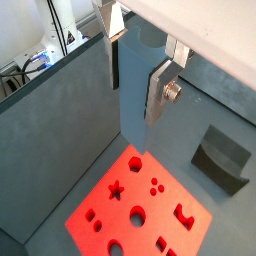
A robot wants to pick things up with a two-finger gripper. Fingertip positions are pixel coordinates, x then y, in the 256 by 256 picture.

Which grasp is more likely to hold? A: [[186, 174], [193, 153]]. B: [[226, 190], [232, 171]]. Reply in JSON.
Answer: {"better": "B", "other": "finger_hits_object"}

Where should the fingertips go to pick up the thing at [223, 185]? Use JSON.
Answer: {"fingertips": [[220, 188], [226, 167]]}

